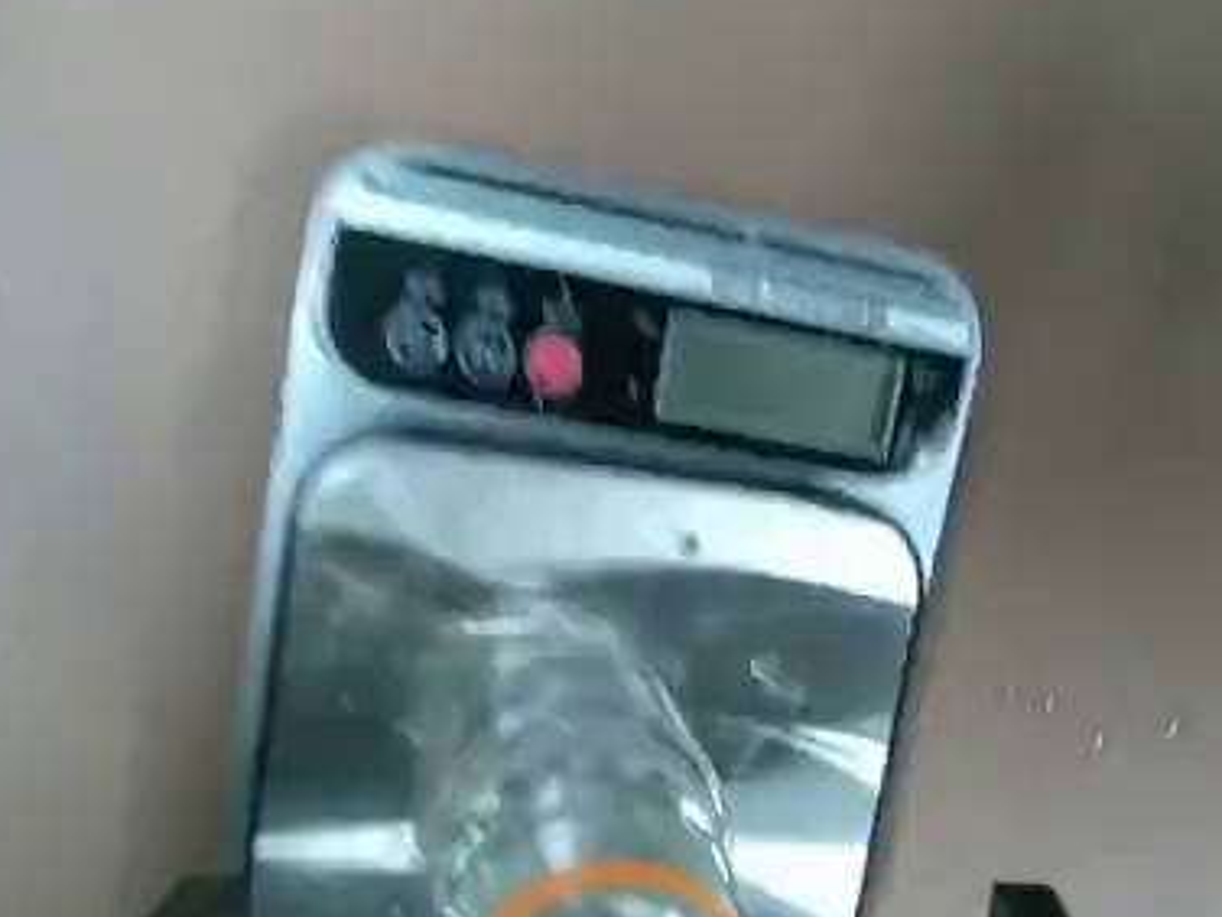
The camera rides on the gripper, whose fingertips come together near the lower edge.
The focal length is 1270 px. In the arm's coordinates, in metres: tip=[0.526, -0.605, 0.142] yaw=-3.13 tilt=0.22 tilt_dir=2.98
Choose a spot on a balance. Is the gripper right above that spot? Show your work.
Balance: at (661, 414)
Where the gripper would land: (541, 645)
Error right in the image ≈ 0.028 m
Error up in the image ≈ 0.048 m
Image right, in the arm's axes = (cos(yaw), sin(yaw)) = (cos(-3.13), sin(-3.13)) = (-1.000, -0.012)
Image up, in the arm's axes = (-sin(yaw), cos(yaw)) = (0.012, -1.000)
Move = error right · image right + error up · image up = 0.028 · (-1.000, -0.012) + 0.048 · (0.012, -1.000) = (-0.027, -0.048) m
Goal = tip + move = (0.526, -0.605) + (-0.027, -0.048) = (0.499, -0.653) m
Length of the move = √((-0.027)² + (-0.048)²) = 0.055 m
Lined up (within 0.02 m)? 0.055 ≥ 0.02, so no
